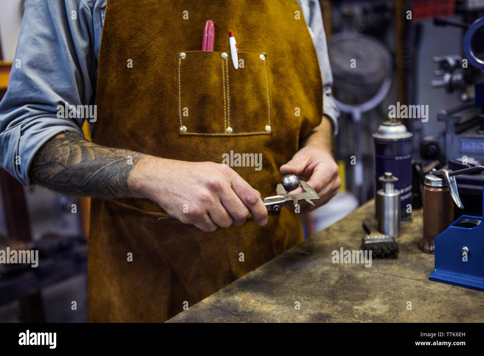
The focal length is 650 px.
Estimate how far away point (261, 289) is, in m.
1.010
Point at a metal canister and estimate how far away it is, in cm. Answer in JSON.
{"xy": [394, 162], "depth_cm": 123.5}
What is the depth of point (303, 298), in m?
0.977
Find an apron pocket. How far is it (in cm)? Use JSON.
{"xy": [223, 94], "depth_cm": 109.8}
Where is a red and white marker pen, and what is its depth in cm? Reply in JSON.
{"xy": [233, 50], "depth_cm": 108.3}
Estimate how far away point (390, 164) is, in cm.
123.8
